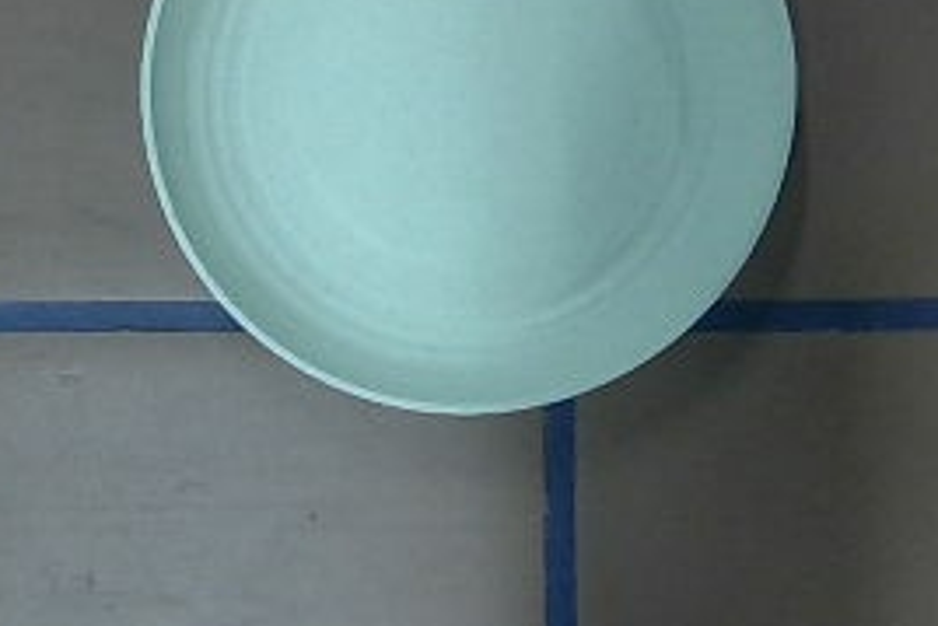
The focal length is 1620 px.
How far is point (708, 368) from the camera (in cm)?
51.6
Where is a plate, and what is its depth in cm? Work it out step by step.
Location: (474, 47)
Opposite edges: (141, 87), (792, 87)
Apparent size = 792 - 141 = 651 px
Real size ≈ 20.0 cm
Distance = focal length * real size / apparent size = 1620 * 20.0 / 651 = 49.8 cm
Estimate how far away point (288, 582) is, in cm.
52.7
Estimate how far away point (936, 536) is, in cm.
51.0
